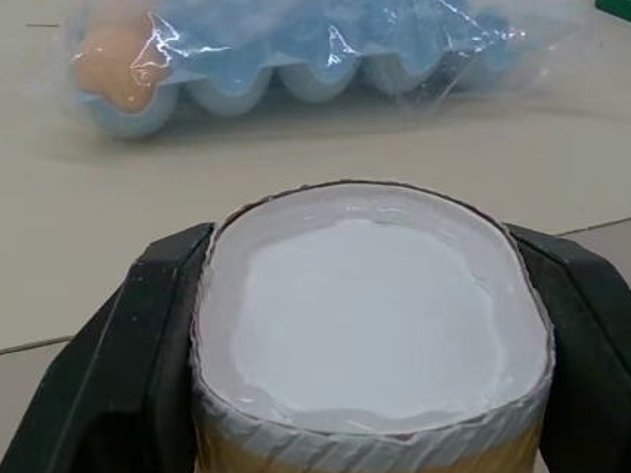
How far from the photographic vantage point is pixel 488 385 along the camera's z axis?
68 millimetres

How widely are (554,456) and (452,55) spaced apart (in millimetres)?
247

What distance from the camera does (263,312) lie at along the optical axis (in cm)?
7.9

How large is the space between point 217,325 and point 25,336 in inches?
5.29

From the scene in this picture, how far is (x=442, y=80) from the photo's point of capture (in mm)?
301

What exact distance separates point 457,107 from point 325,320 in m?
0.253

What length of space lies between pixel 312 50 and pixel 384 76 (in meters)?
0.040

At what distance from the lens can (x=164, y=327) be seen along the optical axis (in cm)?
6.8

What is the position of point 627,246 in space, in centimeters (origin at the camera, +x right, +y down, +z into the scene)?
(11.6, 0.3, 21.8)

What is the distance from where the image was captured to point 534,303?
0.254 feet

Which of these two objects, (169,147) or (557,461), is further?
(169,147)

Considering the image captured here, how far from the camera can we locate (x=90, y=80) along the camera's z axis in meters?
0.249

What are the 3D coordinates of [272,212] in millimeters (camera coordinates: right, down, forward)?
(-7, -4, 94)

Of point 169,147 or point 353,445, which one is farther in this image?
point 169,147

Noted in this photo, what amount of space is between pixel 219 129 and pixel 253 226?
0.207 metres

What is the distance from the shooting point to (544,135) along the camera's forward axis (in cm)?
28.3

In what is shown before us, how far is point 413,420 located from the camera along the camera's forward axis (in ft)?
0.210

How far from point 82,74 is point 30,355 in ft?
0.423

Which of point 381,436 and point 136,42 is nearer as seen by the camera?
point 381,436

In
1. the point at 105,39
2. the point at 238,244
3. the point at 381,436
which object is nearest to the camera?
the point at 381,436

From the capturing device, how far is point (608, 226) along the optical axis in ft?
0.743

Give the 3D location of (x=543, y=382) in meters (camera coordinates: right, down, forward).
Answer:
(0.026, 0.017, 0.068)

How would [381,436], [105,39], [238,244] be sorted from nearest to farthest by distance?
[381,436] < [238,244] < [105,39]
